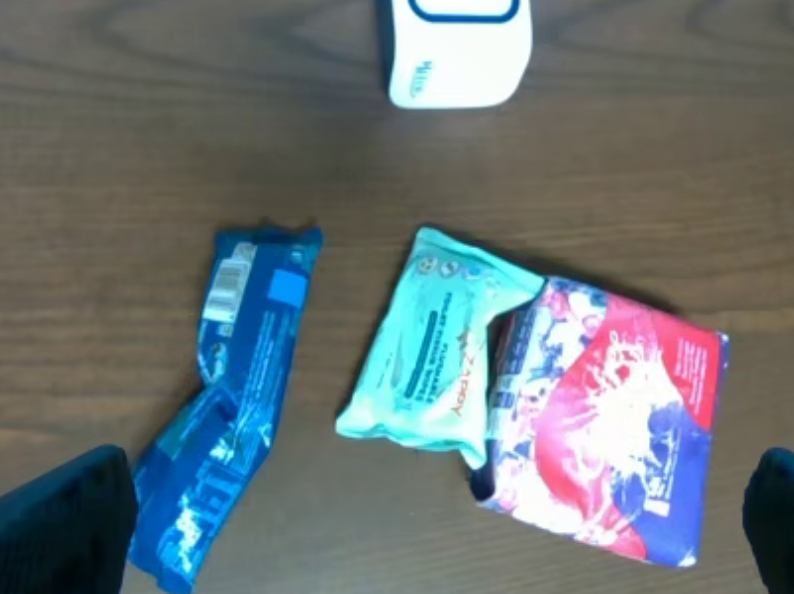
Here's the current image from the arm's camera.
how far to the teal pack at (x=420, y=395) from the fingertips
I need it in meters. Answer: 0.244 meters in a straight line.
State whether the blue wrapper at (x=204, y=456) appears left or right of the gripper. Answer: From what I can see, left.
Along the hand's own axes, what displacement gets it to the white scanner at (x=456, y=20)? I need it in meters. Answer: Shift 0.012 meters right, 0.030 meters up and 0.333 meters forward.
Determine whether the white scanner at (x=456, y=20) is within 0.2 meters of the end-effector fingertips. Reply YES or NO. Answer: NO.
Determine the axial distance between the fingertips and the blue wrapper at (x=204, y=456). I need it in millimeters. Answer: That'd be 160 millimeters.
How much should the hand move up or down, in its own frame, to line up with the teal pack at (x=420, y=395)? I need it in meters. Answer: The TCP, moving up or down in the end effector's frame to center on the teal pack at (x=420, y=395), needs to go 0.141 meters down.
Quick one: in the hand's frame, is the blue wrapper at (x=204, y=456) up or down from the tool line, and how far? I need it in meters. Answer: The gripper's vertical error to the blue wrapper at (x=204, y=456), expressed in its own frame, is 0.146 meters down.
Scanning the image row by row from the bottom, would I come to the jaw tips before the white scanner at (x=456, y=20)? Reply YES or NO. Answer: YES.
